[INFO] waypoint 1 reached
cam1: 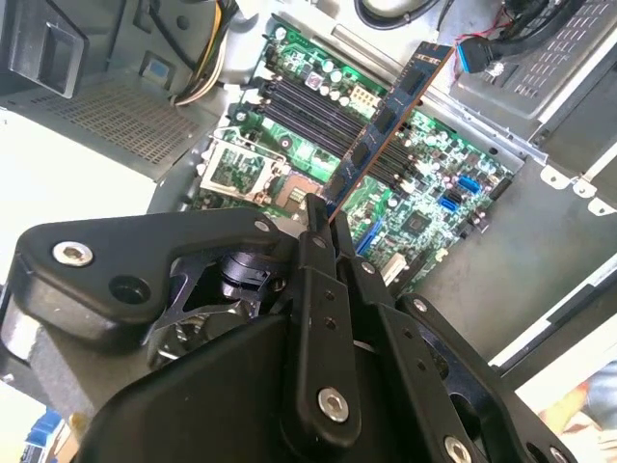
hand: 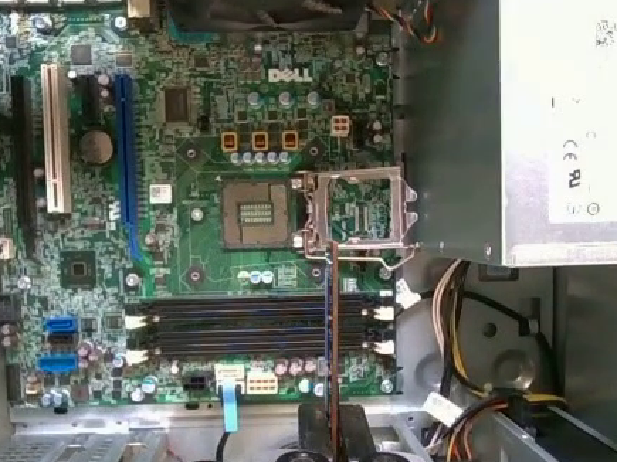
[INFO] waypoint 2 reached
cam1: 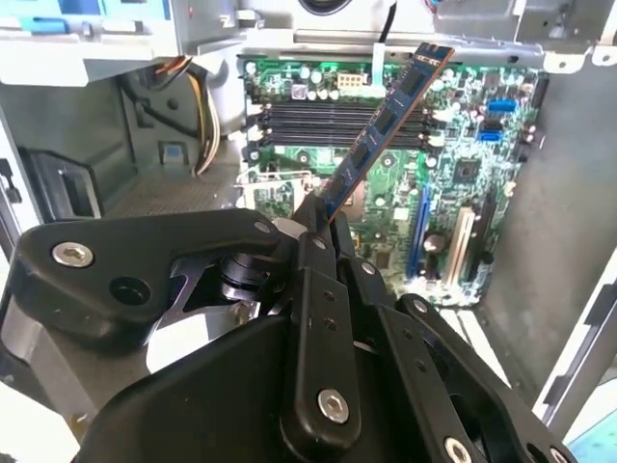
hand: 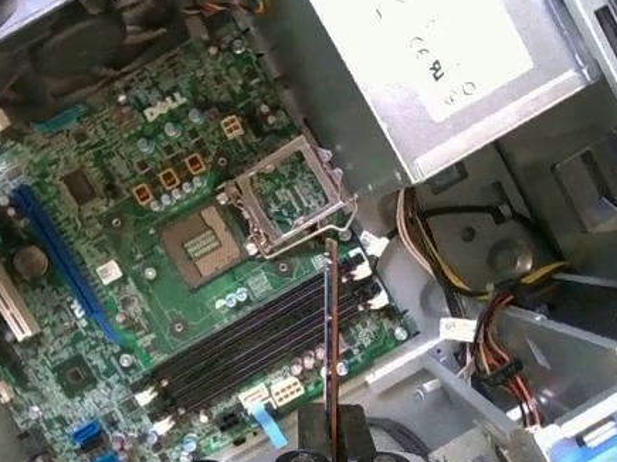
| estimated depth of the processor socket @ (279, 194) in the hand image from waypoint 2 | 35 centimetres |
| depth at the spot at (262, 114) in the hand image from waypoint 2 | 35 centimetres |
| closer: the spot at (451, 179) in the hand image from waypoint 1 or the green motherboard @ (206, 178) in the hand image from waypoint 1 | the spot at (451, 179) in the hand image from waypoint 1 |
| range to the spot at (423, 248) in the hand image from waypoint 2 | 35 centimetres |
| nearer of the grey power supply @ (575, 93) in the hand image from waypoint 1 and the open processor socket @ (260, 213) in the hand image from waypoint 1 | the grey power supply |
